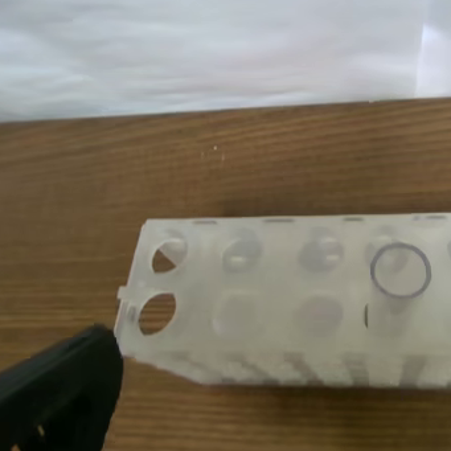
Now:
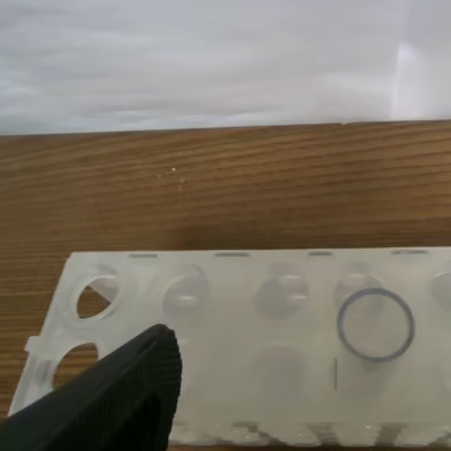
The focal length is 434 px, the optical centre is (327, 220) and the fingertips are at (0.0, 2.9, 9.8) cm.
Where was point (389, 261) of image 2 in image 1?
[412, 225]
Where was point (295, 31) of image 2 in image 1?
[325, 17]
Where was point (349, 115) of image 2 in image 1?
[376, 94]
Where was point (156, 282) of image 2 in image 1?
[217, 244]
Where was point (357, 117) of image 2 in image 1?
[384, 95]
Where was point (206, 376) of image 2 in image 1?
[261, 319]
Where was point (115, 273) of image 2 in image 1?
[183, 236]
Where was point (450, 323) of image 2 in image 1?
out of view
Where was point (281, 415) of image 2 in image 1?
[321, 350]
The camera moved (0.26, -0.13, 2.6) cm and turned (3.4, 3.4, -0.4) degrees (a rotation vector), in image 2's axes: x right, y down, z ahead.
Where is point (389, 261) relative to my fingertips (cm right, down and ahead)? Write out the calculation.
Match in image 1: (412, 225)
Lens distortion: small
Corrected for the turn = (412, 225) rotated by (-3.4, -3.4, 0.4) degrees = (386, 251)
Disparity in y = 251 − 261 = -10 px
Pixels from centre = 251 − 220 = 31 px
Depth = (focal length × move down − pixels from centre × move ahead) / disparity = (434 × (-0.13) − 31 × 2.6) / (-10) = (-56.42 − 80.6) / (-10) = -137.02 / (-10) = 13.7 cm
Right of the camera = (x − centre x) × depth / focal length = (389 − 327) × 13.7 / 434 = 2.0 cm
Down from the camera = (y − centre y) × depth / focal length = (261 − 220) × 13.7 / 434 = 1.3 cm
From the fingertips = (right, down, depth) − fingertips = (2.0, 1.3, 13.7) − (0.0, 2.9, 9.8) = (2.0, -1.6, 3.9) cm
Between the fingers? no
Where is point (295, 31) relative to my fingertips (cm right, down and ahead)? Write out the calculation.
Match in image 1: (325, 17)
Lens distortion: small
Corrected for the turn = (325, 17) rotated by (-3.4, -3.4, 0.4) degrees = (301, 47)
Disparity in y = 47 − 31 = 16 px
Pixels from centre = 47 − 220 = -173 px
Depth = (focal length × move down − pixels from centre × move ahead) / disparity = (434 × (-0.13) − (-173) × 2.6) / 16 = (-56.42 − (-449.8)) / 16 = 393.38 / 16 = 24.6 cm
Right of the camera = (x − centre x) × depth / focal length = (295 − 327) × 24.6 / 434 = -1.8 cm
Down from the camera = (y − centre y) × depth / focal length = (31 − 220) × 24.6 / 434 = -10.7 cm
From the fingertips = (right, down, depth) − fingertips = (-1.8, -10.7, 24.6) − (0.0, 2.9, 9.8) = (-1.8, -13.6, 14.8) cm
Between the fingers? no
